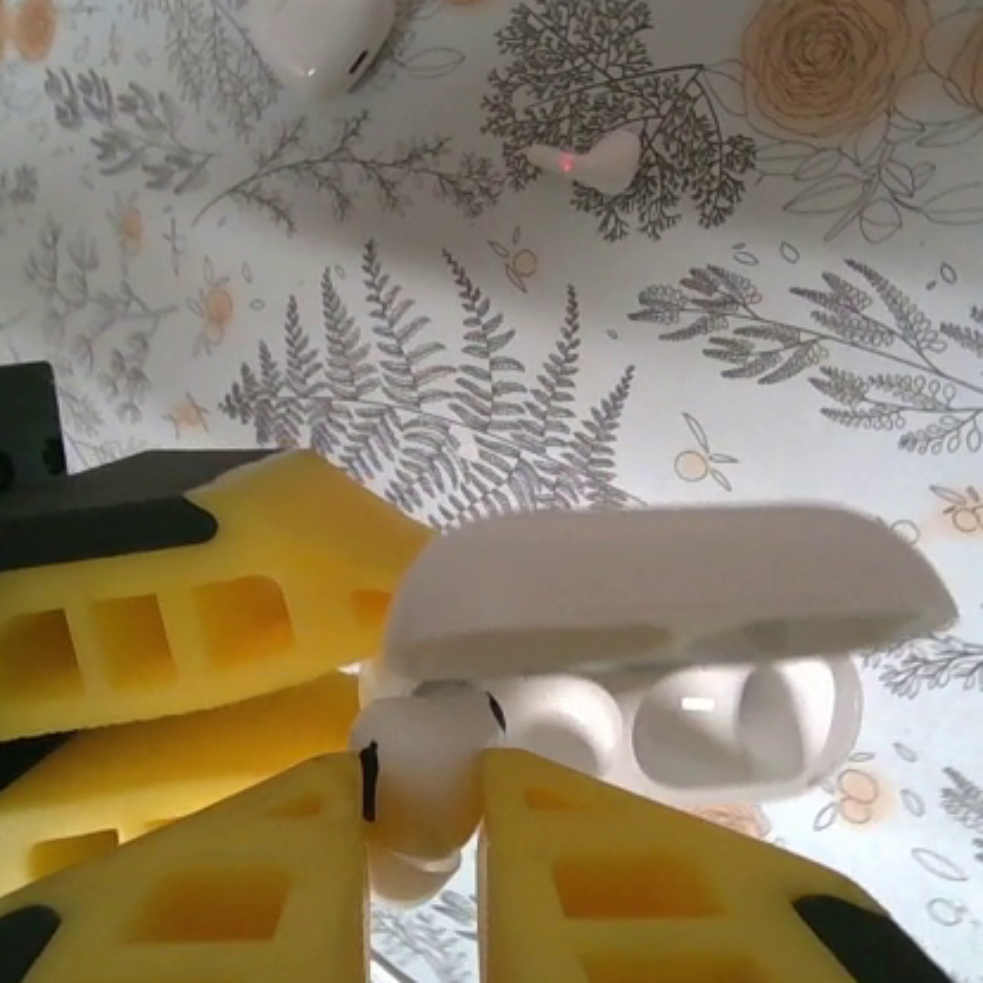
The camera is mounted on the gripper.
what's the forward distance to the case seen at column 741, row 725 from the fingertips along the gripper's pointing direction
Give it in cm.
In the pointing direction, the distance still to close between the jaws and the case seen at column 741, row 725 is 1.6 cm.
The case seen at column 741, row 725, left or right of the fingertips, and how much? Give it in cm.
Laterally, the case seen at column 741, row 725 lies away from the gripper tips by 3.9 cm to the right.
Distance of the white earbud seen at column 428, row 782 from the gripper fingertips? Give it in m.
Right now, the white earbud seen at column 428, row 782 is 0.007 m from the gripper tips.
